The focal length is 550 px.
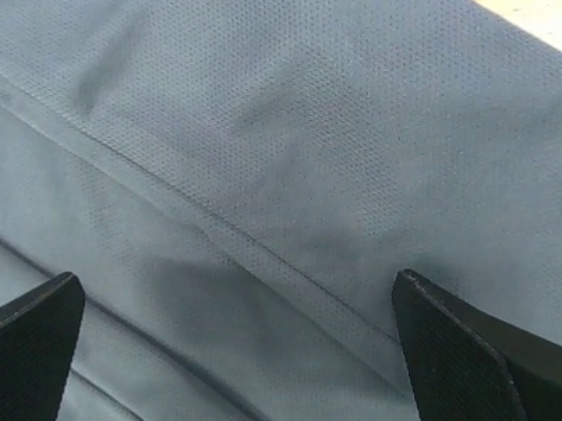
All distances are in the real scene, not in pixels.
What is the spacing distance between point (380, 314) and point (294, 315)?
1.01 inches

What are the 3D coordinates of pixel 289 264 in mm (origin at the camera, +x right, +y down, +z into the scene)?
(2, 16, 163)

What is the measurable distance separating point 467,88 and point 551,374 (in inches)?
3.36

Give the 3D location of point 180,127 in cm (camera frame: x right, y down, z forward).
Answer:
(-3.1, -2.5, 16.6)

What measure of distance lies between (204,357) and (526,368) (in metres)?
0.115

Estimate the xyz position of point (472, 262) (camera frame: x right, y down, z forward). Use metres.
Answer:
(0.052, 0.014, 0.150)

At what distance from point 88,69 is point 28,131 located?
0.099ft

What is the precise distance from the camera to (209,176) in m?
0.166

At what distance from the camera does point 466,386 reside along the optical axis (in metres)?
0.099

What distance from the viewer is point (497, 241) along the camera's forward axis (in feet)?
0.487

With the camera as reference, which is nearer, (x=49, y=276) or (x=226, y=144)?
(x=226, y=144)

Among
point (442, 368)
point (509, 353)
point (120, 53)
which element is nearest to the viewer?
point (509, 353)

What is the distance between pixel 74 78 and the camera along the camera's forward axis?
17.0cm

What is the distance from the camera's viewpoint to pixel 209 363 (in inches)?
6.95

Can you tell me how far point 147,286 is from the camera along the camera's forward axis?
0.177 metres

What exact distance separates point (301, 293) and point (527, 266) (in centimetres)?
6.2

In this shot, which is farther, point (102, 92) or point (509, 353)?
point (102, 92)

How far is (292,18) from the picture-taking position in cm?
15.3

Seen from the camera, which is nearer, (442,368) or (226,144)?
(442,368)

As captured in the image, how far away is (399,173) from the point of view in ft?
0.493

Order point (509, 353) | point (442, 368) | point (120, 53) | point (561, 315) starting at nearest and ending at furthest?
point (509, 353), point (442, 368), point (561, 315), point (120, 53)

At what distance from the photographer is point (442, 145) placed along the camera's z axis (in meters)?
0.148
